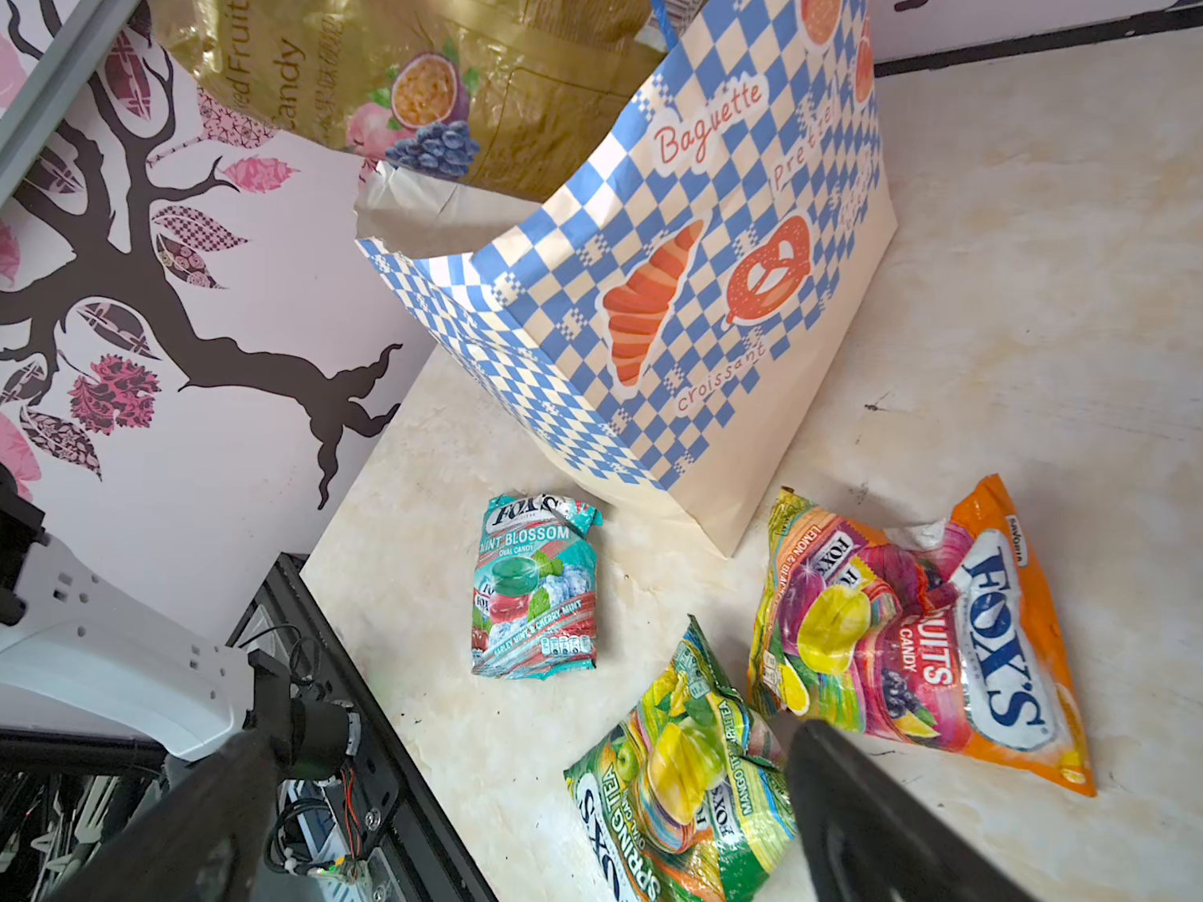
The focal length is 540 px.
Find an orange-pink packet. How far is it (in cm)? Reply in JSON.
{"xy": [919, 647], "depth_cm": 25.7}
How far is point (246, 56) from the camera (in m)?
0.209
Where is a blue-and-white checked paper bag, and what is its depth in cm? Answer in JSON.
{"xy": [696, 283], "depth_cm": 24.7}
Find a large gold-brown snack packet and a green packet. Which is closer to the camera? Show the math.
Large gold-brown snack packet: at (447, 83), depth: about 22.8 cm
Green packet: at (688, 780), depth: about 29.9 cm
Comparison: 22.8 < 29.9
Closer to the camera: large gold-brown snack packet
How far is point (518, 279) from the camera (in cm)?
20.6
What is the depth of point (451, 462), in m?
0.619
